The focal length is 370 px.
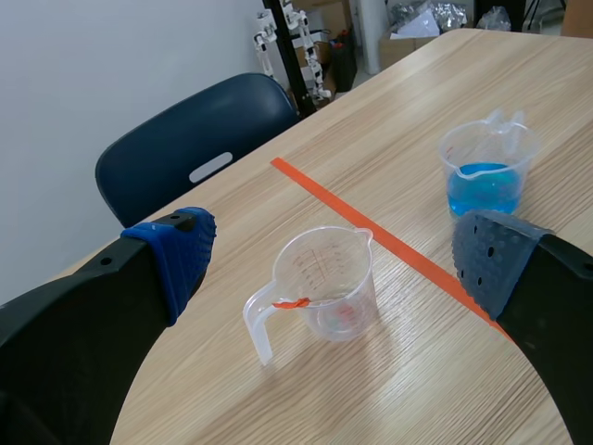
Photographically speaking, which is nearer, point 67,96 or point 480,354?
point 480,354

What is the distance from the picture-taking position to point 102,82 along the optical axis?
1.106 meters

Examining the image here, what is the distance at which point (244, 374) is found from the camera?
0.374m

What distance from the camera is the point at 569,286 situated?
77 mm

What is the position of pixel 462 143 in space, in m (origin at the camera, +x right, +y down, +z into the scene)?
(0.190, -0.100, 0.422)

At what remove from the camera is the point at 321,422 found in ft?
1.050

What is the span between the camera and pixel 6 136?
0.877 metres

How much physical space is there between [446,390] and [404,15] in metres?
2.536

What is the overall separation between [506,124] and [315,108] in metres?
1.928

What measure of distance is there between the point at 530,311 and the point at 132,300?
9.7 centimetres

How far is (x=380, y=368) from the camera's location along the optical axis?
33.8cm

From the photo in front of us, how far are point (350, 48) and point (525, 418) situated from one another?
2.577 meters

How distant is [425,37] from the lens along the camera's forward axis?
210.1 cm

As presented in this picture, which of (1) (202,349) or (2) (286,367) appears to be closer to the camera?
(2) (286,367)

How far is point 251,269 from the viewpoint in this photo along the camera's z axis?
476 mm

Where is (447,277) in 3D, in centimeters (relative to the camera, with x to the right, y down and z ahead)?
(15.6, 5.1, 38.2)

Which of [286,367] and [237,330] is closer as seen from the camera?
[286,367]
